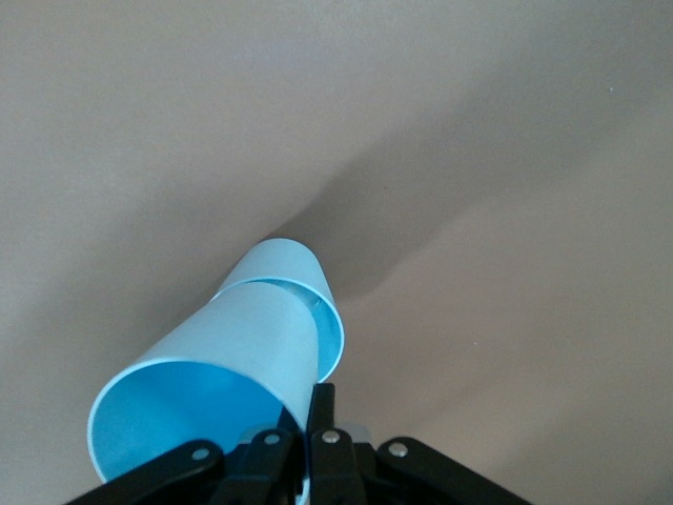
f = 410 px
Give me the depth of the sky-blue cup located at (209,389). Answer: 19.8 cm.
